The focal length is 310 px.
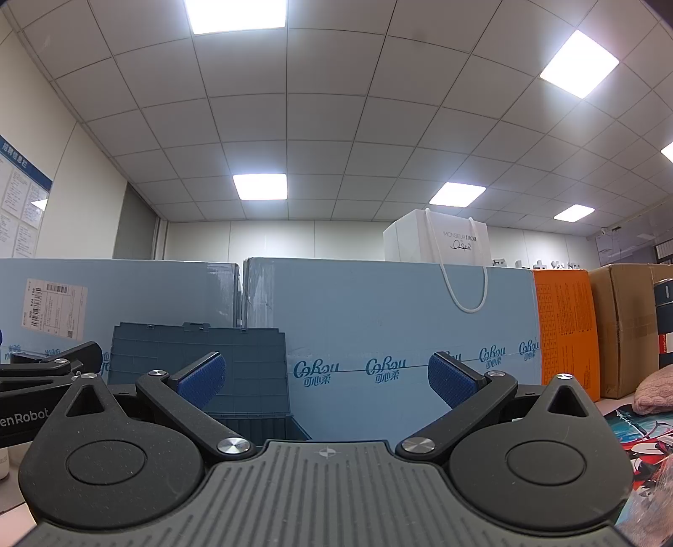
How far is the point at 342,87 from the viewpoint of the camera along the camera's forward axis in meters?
1.990

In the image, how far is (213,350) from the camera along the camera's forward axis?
329mm

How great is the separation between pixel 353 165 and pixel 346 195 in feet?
2.209

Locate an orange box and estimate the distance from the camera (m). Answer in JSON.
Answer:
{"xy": [564, 328], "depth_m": 0.478}

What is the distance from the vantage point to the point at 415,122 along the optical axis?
2.362 m

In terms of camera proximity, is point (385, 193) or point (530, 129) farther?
point (385, 193)

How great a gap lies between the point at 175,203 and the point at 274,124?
6.763 ft

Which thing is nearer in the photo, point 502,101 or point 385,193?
point 502,101

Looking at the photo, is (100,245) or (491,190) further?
(491,190)

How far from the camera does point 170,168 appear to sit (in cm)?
293.3

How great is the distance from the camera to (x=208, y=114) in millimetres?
2189

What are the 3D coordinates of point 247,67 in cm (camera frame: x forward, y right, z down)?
(174.6, -53.1, -144.5)

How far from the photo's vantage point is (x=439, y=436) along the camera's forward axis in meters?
0.061

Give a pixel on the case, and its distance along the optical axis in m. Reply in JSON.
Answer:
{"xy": [245, 365], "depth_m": 0.331}

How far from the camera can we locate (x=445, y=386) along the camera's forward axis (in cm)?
10.6

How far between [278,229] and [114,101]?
284.9 cm

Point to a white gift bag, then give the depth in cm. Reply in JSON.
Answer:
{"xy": [438, 240], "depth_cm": 45.9}

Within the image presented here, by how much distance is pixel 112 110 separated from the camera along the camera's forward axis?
6.199ft

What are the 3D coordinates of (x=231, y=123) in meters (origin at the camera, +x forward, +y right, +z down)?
(2.348, -0.793, -1.313)

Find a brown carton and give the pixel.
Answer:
(623,328)

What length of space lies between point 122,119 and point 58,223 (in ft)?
3.392
